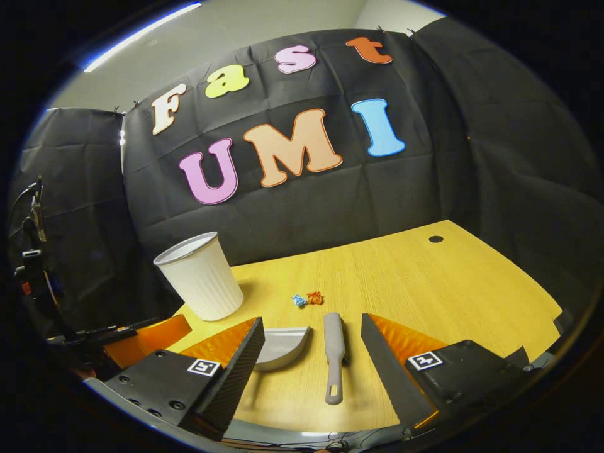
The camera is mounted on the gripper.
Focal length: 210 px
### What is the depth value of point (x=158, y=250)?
96.1 centimeters

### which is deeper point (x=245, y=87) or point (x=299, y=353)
point (x=245, y=87)

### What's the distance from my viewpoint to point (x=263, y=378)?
28.4 centimeters

